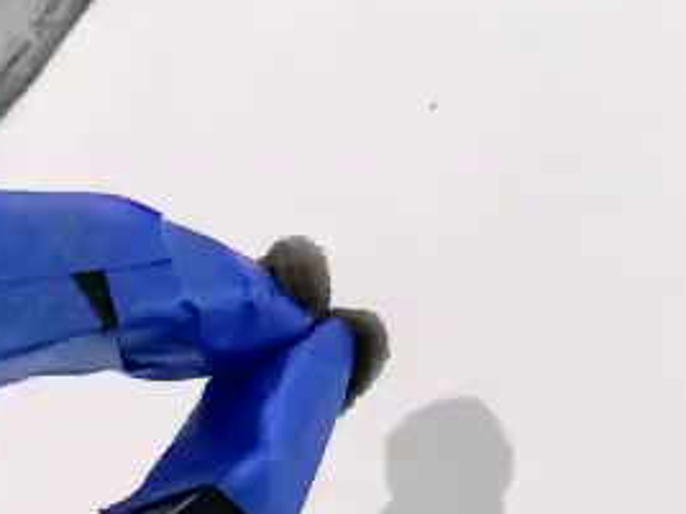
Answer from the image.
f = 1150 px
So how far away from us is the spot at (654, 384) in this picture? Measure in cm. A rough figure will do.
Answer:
14 cm
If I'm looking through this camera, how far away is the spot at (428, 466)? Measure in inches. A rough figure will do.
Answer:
6 in
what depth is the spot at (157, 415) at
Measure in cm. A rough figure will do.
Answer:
21 cm
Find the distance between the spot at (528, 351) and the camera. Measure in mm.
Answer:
154 mm
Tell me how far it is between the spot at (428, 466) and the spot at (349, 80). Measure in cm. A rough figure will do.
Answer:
7 cm
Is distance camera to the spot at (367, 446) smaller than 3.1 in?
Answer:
No
